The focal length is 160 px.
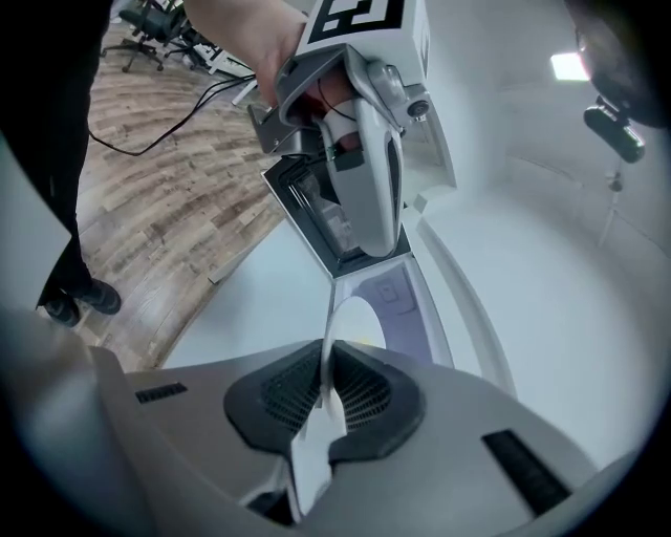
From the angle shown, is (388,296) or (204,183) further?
(204,183)

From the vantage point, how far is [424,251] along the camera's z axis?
1876mm

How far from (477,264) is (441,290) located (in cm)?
42.8

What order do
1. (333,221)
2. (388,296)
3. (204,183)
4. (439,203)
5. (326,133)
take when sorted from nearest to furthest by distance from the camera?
1. (326,133)
2. (333,221)
3. (388,296)
4. (204,183)
5. (439,203)

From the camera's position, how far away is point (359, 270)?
0.46m

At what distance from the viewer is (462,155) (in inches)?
61.82

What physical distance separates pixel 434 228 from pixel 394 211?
226.1cm

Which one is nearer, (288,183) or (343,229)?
(288,183)

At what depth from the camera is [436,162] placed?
322.1 cm

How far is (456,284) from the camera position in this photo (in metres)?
1.33

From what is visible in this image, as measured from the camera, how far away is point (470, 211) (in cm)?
167.3

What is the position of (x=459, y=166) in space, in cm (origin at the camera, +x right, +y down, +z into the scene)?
(183.0, -141.6, 168.2)

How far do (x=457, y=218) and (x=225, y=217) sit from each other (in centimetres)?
257.8

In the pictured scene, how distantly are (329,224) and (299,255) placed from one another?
113 millimetres

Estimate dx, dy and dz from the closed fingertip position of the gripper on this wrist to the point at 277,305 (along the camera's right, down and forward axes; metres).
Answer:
(-0.094, 0.023, 0.176)

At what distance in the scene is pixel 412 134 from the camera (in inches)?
134.28

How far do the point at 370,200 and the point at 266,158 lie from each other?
2288mm

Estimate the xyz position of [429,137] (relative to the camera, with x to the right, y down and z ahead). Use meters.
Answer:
(2.493, -3.255, 3.023)

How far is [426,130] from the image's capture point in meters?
2.96

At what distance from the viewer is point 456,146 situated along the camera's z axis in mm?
1521

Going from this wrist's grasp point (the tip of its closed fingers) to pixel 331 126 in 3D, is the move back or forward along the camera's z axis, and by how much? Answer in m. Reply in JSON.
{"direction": "back", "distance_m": 0.028}

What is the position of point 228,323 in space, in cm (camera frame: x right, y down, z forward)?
(-14.4, 8.1, 19.1)

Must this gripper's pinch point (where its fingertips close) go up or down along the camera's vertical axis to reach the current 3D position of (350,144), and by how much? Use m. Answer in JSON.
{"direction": "up", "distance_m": 0.121}

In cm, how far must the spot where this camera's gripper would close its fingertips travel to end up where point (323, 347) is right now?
0.6

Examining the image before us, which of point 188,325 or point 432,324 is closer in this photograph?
point 188,325

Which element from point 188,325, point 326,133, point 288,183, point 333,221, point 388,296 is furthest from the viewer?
point 388,296

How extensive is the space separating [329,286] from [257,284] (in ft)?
0.85
